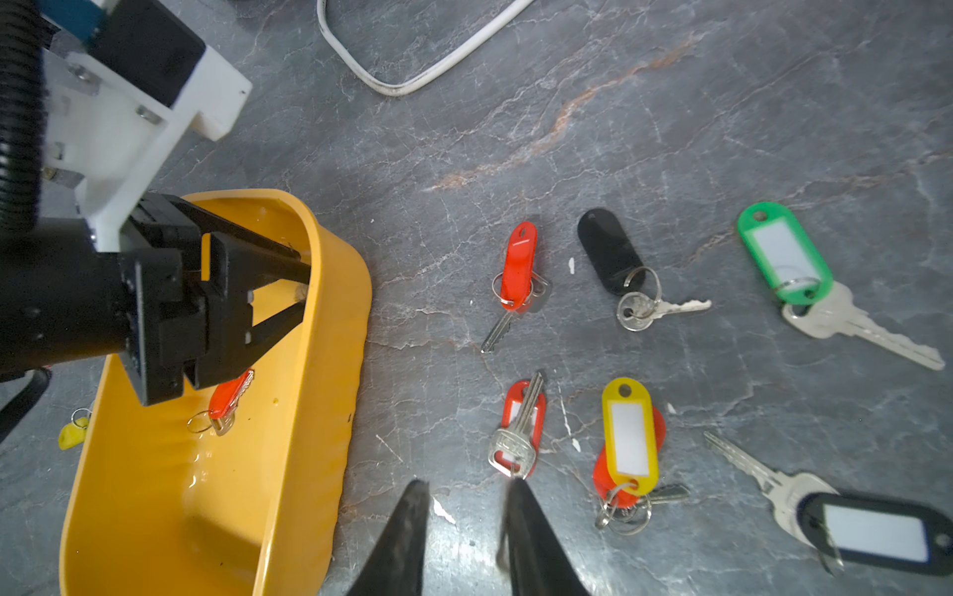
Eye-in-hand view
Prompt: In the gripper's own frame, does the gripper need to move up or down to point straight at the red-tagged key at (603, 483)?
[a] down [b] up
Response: a

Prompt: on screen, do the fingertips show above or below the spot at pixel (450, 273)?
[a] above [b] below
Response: b

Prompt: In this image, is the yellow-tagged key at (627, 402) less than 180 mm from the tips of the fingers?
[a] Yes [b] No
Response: a

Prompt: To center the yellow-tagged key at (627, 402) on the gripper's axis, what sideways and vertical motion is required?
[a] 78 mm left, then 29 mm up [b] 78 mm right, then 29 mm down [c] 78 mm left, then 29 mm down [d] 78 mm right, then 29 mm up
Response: b

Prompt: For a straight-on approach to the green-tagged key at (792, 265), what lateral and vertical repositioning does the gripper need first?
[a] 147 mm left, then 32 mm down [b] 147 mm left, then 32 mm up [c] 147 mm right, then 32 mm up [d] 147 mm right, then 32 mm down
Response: c

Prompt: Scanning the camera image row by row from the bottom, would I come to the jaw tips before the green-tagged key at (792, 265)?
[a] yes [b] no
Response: a

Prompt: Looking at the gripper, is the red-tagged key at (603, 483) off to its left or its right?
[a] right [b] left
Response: a

